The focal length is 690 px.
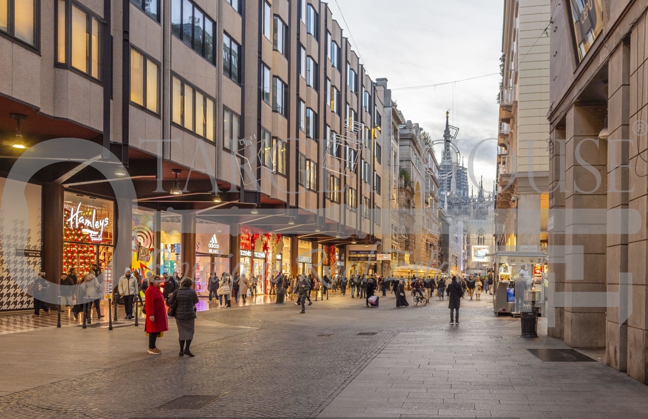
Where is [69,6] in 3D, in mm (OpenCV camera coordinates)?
(-6312, -5020, 16984)

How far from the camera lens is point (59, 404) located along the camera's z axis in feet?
29.6

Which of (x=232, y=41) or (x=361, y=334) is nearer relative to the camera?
(x=361, y=334)

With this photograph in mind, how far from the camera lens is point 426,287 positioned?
44406 millimetres

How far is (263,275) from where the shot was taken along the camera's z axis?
45.6m

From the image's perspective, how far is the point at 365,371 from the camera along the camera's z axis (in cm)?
1220

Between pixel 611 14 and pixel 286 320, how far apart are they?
1544 cm

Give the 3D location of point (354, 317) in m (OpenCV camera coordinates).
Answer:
(1.19, 4.21, 26.64)

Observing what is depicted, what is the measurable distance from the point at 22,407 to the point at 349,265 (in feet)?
203

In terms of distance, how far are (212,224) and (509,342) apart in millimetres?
23139

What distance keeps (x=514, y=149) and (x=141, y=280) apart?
77.2 ft

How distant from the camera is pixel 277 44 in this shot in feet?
113

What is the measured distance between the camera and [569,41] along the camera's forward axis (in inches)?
631

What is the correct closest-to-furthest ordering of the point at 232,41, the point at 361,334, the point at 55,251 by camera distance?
the point at 361,334
the point at 55,251
the point at 232,41

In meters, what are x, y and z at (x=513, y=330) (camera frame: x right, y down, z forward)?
(5.88, 3.75, 21.27)

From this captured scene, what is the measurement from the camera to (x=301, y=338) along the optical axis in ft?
60.4

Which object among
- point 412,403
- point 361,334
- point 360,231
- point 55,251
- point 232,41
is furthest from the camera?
point 360,231

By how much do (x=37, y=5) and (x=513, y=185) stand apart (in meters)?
29.7

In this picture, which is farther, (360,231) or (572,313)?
(360,231)

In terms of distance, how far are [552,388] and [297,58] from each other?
98.2ft

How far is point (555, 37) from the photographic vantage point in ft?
63.0

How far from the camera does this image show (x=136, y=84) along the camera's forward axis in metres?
20.9
